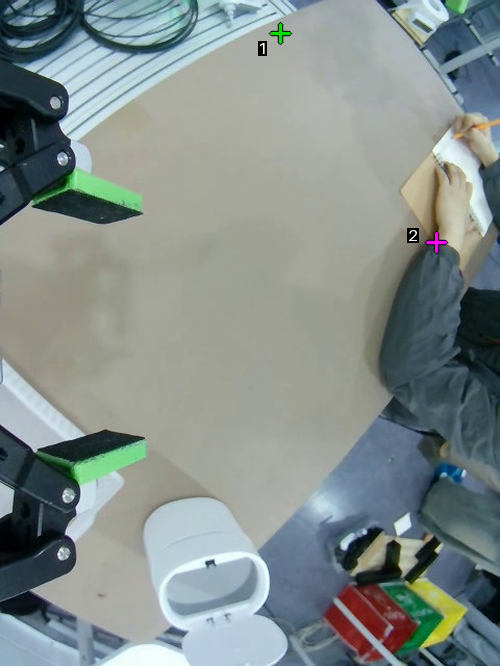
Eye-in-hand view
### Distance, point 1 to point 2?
0.423 metres

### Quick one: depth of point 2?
0.541 metres

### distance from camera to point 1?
0.466 metres

